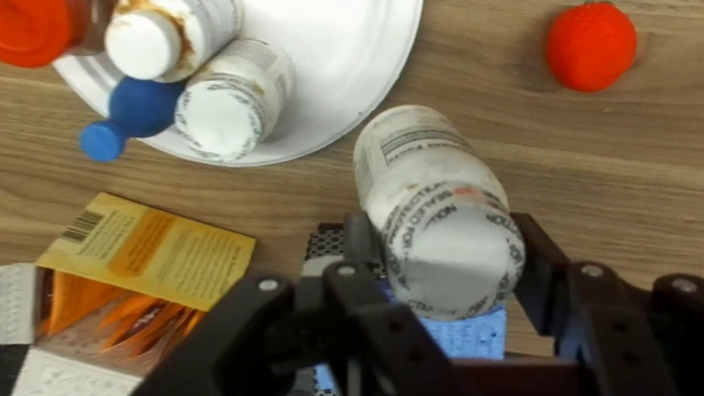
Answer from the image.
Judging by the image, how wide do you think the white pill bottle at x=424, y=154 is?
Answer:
About 4.1 centimetres.
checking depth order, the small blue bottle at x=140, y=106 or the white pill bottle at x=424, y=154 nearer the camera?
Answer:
The white pill bottle.
